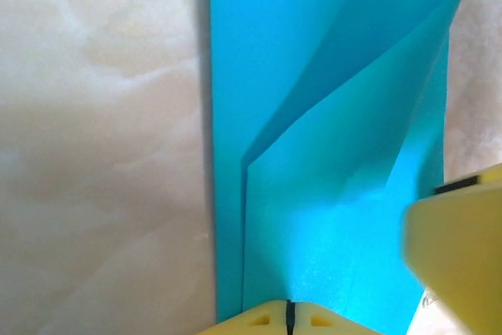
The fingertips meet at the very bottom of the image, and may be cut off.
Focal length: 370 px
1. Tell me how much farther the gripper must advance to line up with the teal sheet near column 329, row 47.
Around 0.031 meters
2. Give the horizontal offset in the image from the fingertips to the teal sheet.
0.010 meters right
